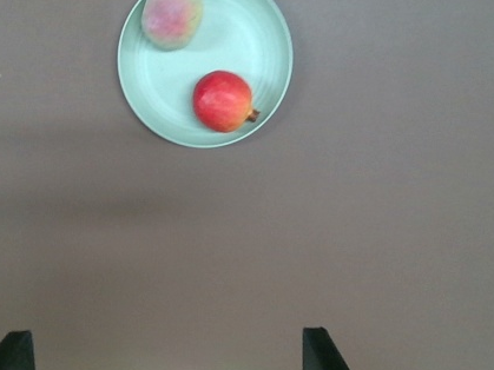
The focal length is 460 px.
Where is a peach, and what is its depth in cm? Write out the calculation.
Location: (170, 17)
Edges: (145, 6), (197, 27)
Size in the image = sqrt((197 - 145)^2 + (27 - 6)^2) = 56 px
True size: about 6.5 cm
Distance from the camera = focal length * true size / size in the image = 460 * 6.5 / 56 = 53.4 cm
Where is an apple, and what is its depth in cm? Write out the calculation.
Location: (222, 100)
Edges: (213, 72), (232, 132)
Size in the image = sqrt((232 - 213)^2 + (132 - 72)^2) = 63 px
True size: about 7.6 cm
Distance from the camera = focal length * true size / size in the image = 460 * 7.6 / 63 = 55.5 cm
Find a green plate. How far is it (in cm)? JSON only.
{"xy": [261, 17], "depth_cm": 58.2}
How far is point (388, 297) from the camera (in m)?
0.683
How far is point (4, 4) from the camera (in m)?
0.596
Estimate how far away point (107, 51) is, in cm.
60.7
